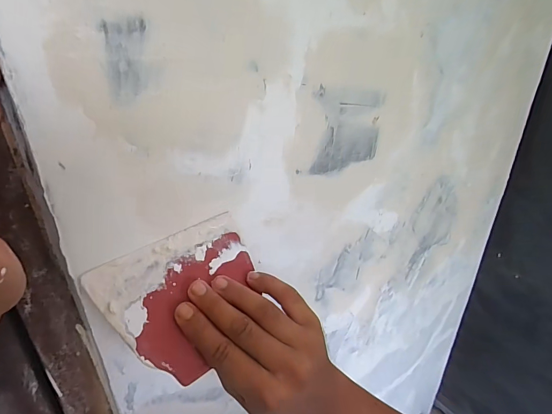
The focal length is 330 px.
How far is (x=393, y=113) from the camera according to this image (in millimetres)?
403

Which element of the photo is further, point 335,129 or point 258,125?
point 335,129

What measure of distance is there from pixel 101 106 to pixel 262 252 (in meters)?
0.205

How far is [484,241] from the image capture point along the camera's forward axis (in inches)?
31.65

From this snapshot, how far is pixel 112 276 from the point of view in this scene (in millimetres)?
241

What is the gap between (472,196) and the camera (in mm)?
638

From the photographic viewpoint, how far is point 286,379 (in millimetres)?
226

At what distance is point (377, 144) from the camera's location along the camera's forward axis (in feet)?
1.349

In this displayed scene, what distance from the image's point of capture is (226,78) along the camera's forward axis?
25.5 centimetres

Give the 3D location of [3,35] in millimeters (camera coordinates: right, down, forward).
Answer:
(-142, -89, 170)

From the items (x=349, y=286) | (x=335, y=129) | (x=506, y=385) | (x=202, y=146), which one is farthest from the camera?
(x=506, y=385)

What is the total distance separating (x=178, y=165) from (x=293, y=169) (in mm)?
123

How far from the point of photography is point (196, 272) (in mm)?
265

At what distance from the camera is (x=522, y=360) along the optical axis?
3.535 ft

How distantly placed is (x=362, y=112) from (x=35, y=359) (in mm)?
390

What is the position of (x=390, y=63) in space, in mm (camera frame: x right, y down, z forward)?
(130, -162, 369)

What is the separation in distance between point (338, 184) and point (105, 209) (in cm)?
25.0

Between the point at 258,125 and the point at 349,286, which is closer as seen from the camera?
the point at 258,125

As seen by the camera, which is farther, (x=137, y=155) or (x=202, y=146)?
(x=202, y=146)

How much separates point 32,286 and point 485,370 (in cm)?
147.7

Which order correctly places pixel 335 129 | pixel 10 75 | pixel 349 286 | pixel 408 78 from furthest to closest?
pixel 349 286 > pixel 408 78 > pixel 335 129 > pixel 10 75

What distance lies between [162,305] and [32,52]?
0.178m

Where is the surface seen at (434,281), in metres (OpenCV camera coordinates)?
(0.341, 0.161, 0.703)
